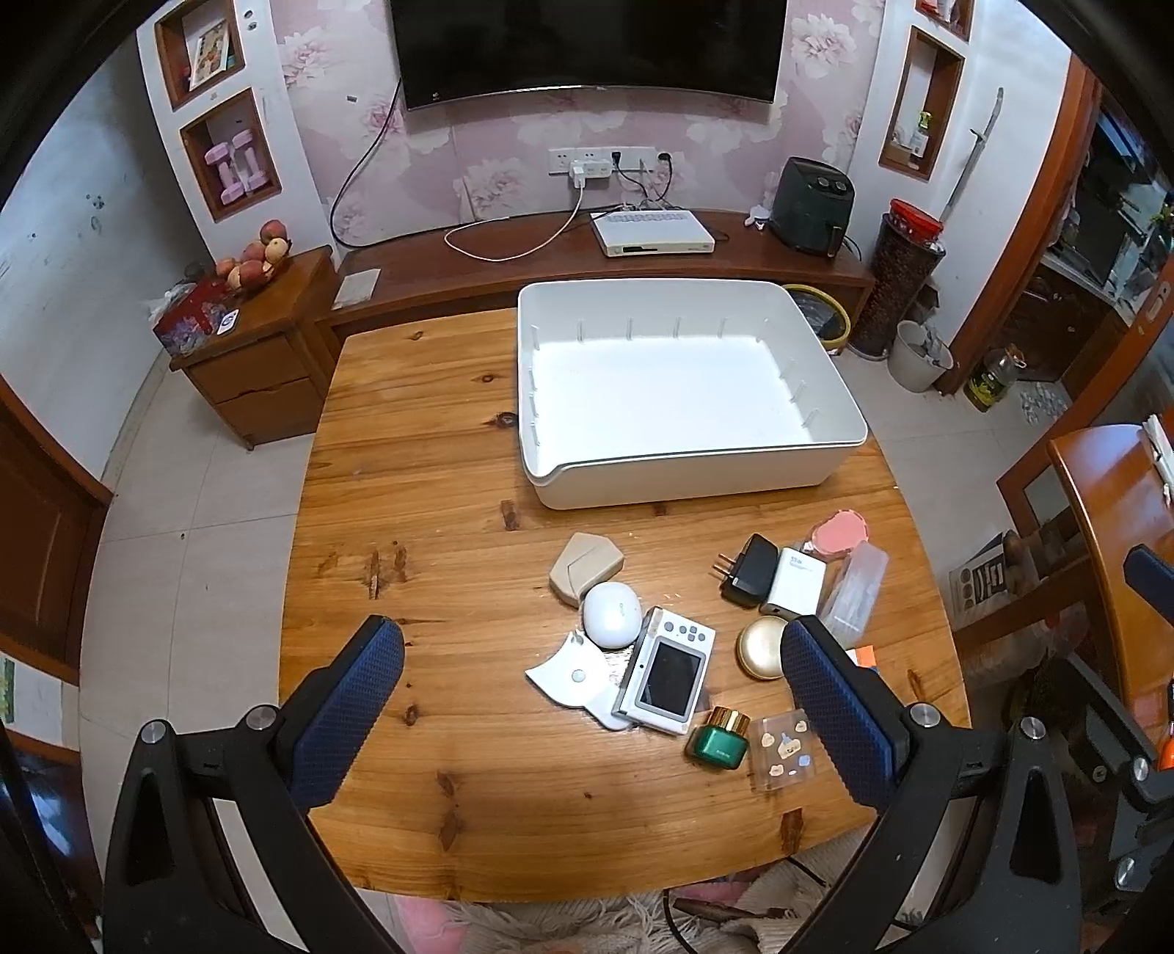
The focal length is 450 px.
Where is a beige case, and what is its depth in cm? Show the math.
Location: (585, 567)
Edges: (555, 594), (609, 539)
Size in the image = sqrt((609 - 555)**2 + (594 - 539)**2) = 77 px
Physical size ~ 6.3 cm
Depth = focal length * physical size / size in the image = 450 * 6.3 / 77 = 36.8 cm
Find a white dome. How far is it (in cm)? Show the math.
Location: (611, 615)
Edges: (600, 583), (623, 649)
Size in the image = sqrt((623 - 600)**2 + (649 - 583)**2) = 70 px
Physical size ~ 5.4 cm
Depth = focal length * physical size / size in the image = 450 * 5.4 / 70 = 34.7 cm
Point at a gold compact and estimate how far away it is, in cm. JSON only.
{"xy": [764, 646], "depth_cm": 32.3}
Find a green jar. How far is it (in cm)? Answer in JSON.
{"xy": [717, 745], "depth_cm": 26.7}
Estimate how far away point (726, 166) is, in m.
1.15
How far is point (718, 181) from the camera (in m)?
1.20
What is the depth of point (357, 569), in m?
0.37
